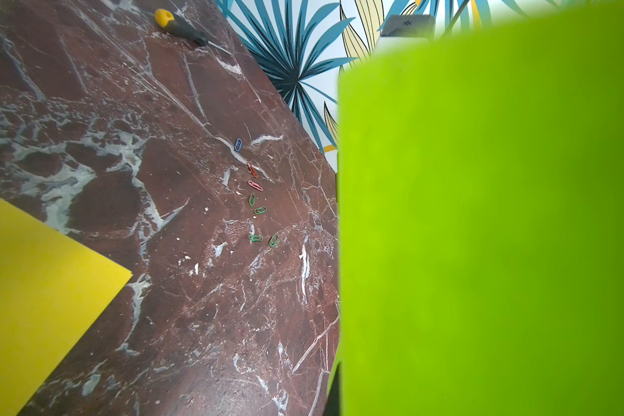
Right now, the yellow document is 0.238 m from the gripper tips.
